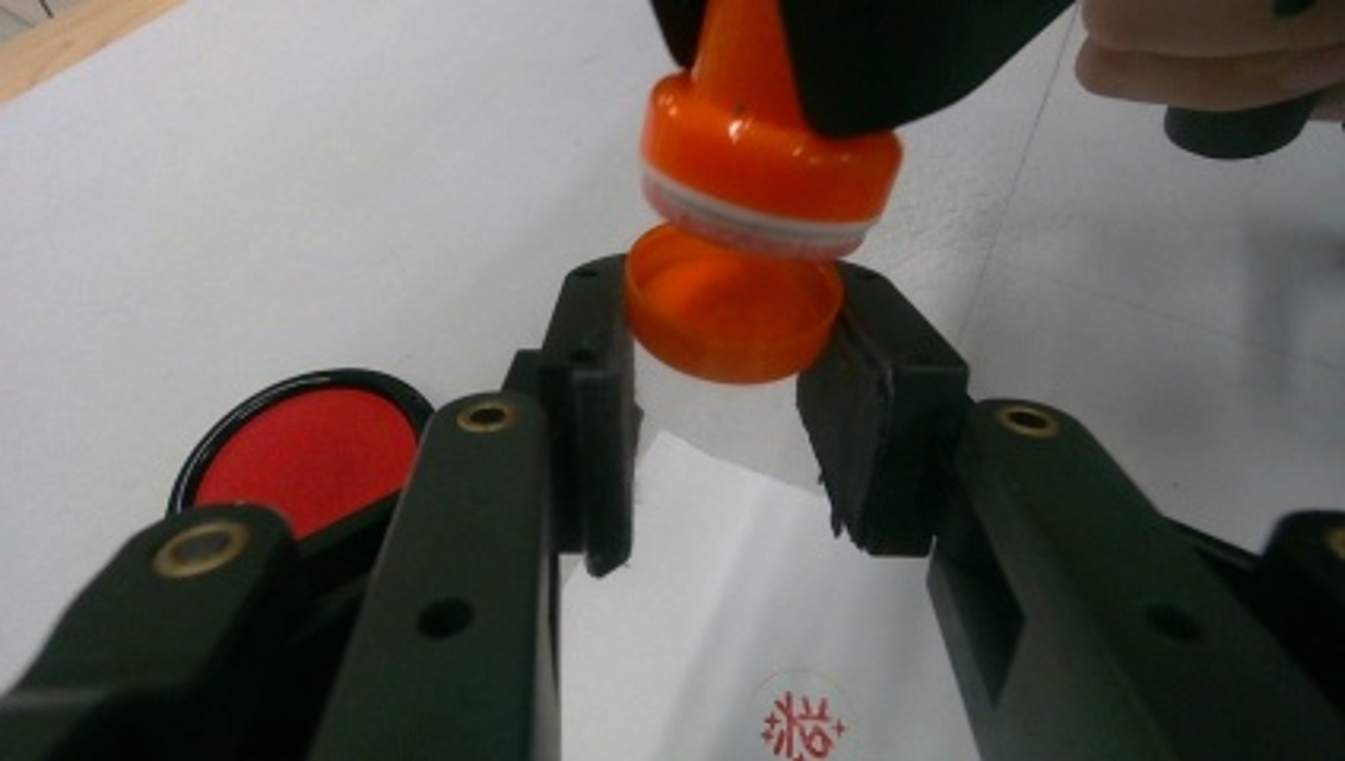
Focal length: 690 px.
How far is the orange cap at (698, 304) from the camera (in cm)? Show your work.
Real size ≈ 2.9 cm
Endpoints: (626, 287), (830, 335)
Size in pixels = √((830 - 626)² + (335 - 287)²) = 210 px
Distance from the camera = focal length · real size / size in pixels = 690 · 2.9 / 210 = 9.5 cm
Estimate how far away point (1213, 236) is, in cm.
22.3
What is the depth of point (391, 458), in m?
0.172
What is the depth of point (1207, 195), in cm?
23.4
